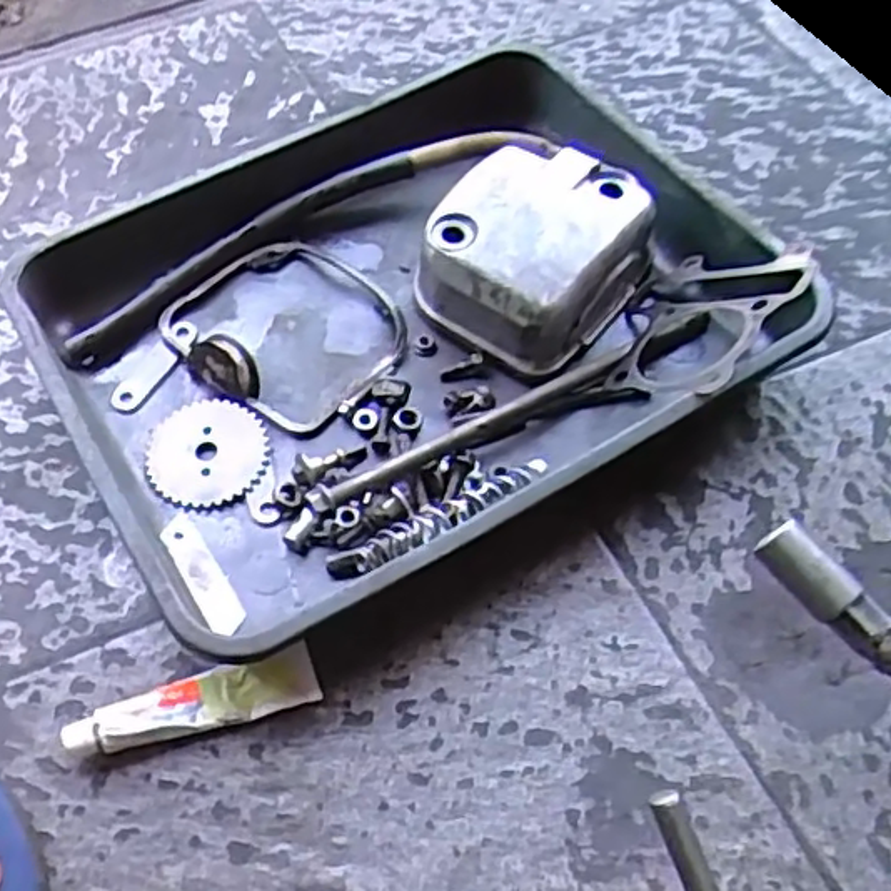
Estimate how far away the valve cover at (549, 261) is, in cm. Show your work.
Endpoints: (593, 157), (477, 349)
Actual size: about 12.3 cm
Size in the image = sqrt((593 - 477)^2 + (349 - 157)^2) = 224 px
Focal length: about 960 px
Distance = focal length * actual size / size in the image = 960 * 12.3 / 224 = 52.7 cm
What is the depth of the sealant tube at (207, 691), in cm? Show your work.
Endpoints: (61, 746), (314, 670)
Actual size: about 11.7 cm
Size in the image = sqrt((314 - 61)^2 + (746 - 670)^2) = 264 px
Distance = focal length * actual size / size in the image = 960 * 11.7 / 264 = 42.5 cm
